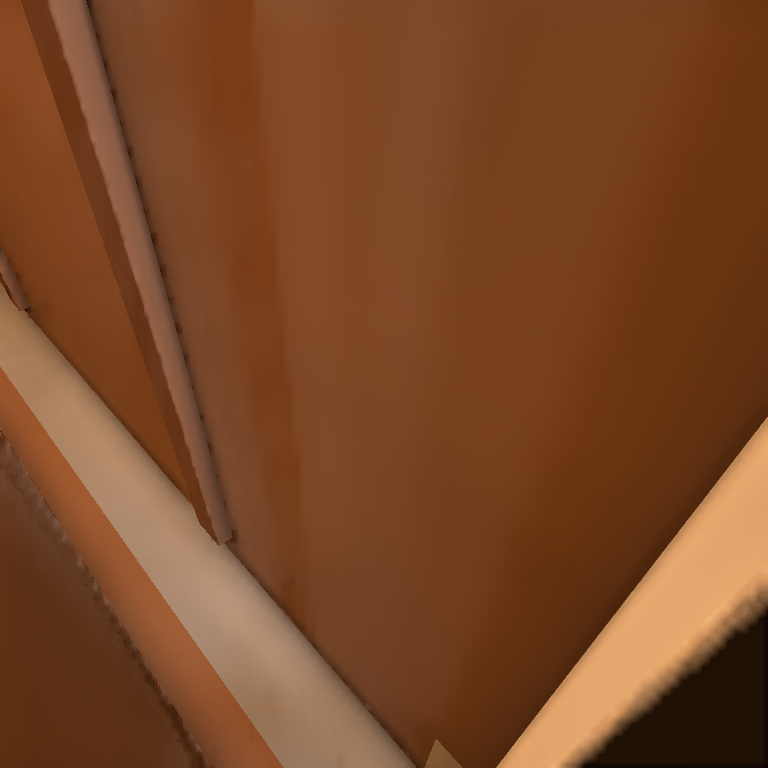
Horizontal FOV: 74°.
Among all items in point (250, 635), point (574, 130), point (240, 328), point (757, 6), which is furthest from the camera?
point (250, 635)

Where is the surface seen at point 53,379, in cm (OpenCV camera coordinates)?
(-61.0, -0.8, 93.3)

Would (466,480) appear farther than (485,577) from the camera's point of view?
No

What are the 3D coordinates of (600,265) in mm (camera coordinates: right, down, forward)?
(62, -34, 145)

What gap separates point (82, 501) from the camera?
0.740m

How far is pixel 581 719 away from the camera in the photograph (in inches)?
3.66

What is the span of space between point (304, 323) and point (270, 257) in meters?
0.039

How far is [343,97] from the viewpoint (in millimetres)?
184

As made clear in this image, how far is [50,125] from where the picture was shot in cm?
42.8

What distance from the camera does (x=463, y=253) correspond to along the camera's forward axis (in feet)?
0.584

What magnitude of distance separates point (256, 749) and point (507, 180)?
1.975 feet

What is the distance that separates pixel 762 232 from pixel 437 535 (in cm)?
21.1

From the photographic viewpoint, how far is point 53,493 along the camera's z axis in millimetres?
748

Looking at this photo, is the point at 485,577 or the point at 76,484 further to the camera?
the point at 76,484

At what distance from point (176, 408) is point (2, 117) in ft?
1.183

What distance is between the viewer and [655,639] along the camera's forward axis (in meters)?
0.073

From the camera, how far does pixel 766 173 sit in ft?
0.359

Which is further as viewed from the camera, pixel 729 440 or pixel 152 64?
pixel 152 64

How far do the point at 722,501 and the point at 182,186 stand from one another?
314 millimetres

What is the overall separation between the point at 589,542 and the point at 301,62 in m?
0.215

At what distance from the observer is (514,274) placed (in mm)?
167

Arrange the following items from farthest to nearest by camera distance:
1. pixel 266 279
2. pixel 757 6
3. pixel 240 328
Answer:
1. pixel 240 328
2. pixel 266 279
3. pixel 757 6

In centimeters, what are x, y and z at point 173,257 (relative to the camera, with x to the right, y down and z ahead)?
(-15.3, -9.2, 36.8)
